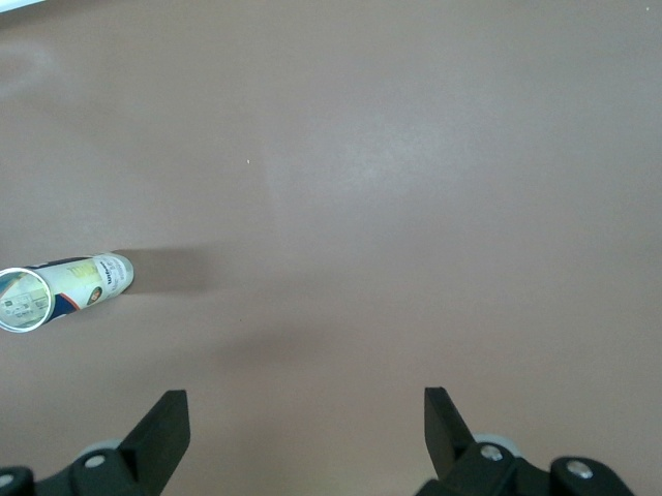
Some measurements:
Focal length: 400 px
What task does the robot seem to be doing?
Possibly picking up a container
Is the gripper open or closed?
The gripper is open.
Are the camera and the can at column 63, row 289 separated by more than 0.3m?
yes
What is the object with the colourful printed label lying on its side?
A cylindrical container
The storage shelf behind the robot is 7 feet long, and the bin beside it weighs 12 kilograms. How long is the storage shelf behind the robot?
The storage shelf is 7 feet long.
